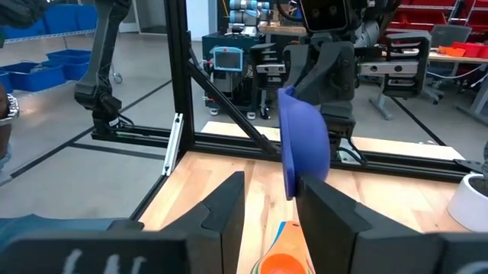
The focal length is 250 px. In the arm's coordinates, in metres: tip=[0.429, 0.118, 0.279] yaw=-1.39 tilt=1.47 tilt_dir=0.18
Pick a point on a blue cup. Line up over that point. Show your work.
Blue cup: pixel (306, 141)
Spot straight below the gripper: below the picture
Offset right in the picture: about 0.018 m
Offset up in the picture: about 0.013 m
Picture right, in the arm's axes = (cos(yaw), sin(yaw)) = (cos(-1.39), sin(-1.39)) = (0.180, -0.984)
Picture up, in the arm's axes = (-sin(yaw), cos(yaw)) = (0.984, 0.180)
Move = offset right * picture right + offset up * picture up = 0.018 * (0.180, -0.984) + 0.013 * (0.984, 0.180) = (0.016, -0.015) m
Target = tip + move = (0.429, 0.118) + (0.016, -0.015) = (0.445, 0.103) m
Length of the move = sqrt(0.016^2 + (-0.015)^2) = 0.022 m
Lined up before the move (within 0.02 m)? 0.022 >= 0.02, so no
